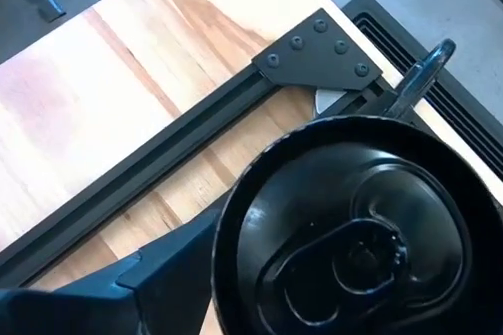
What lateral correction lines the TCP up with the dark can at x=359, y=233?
Right 0.4 cm.
